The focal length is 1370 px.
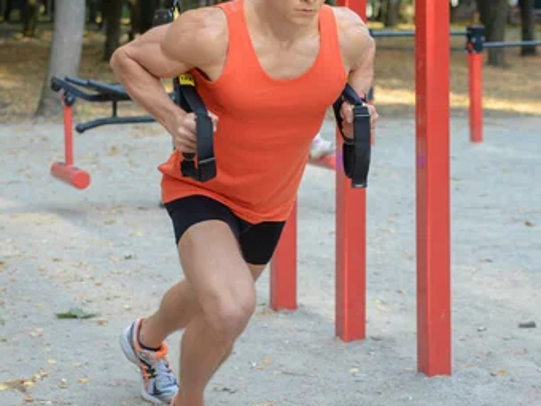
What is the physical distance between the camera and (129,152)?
42.9 feet

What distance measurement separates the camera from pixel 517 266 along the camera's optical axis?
7802 mm

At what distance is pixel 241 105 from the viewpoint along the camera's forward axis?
13.3 feet

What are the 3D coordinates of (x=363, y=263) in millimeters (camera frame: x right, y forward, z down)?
(406, 6008, 264)

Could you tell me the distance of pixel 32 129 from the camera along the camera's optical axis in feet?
49.7

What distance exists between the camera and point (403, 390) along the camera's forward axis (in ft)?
17.3

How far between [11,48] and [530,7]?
40.3ft

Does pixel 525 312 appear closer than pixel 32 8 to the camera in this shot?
Yes

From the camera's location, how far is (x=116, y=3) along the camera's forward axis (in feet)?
83.6

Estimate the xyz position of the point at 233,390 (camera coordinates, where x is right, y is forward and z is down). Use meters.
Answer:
(-0.14, 5.29, 0.72)

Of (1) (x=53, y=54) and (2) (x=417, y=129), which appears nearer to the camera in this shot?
(2) (x=417, y=129)

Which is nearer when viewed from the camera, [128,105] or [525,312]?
[525,312]

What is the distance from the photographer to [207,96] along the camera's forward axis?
4143mm

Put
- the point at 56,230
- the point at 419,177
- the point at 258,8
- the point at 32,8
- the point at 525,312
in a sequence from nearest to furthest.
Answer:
the point at 258,8
the point at 419,177
the point at 525,312
the point at 56,230
the point at 32,8

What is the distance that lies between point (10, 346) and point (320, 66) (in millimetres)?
2440

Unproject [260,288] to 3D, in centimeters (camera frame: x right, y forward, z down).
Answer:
(-6, 733, 46)

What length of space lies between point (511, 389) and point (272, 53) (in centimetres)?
190

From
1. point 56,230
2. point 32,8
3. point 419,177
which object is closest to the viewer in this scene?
point 419,177

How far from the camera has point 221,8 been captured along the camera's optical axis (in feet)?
13.7

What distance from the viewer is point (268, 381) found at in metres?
5.43

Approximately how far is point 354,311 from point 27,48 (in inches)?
1117

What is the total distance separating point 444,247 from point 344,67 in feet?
4.50

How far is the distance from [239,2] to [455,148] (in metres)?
9.56
